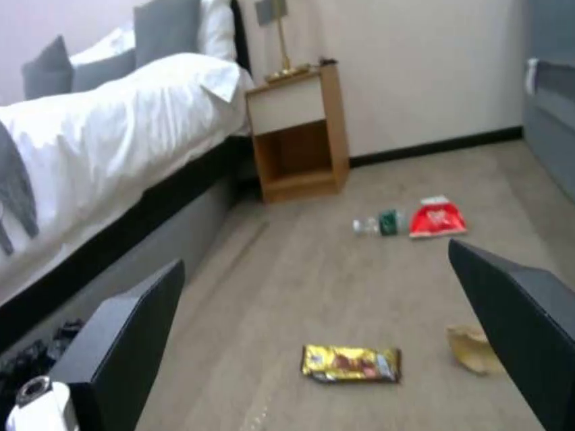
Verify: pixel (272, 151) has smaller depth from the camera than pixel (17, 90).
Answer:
yep
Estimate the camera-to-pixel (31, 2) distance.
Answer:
approximately 7.1 feet
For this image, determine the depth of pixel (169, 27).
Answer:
approximately 5.2 feet
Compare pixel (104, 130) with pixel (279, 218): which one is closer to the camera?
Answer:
pixel (104, 130)
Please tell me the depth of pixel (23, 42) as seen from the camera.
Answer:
approximately 7.5 feet
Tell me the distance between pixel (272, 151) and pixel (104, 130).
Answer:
approximately 3.3 feet
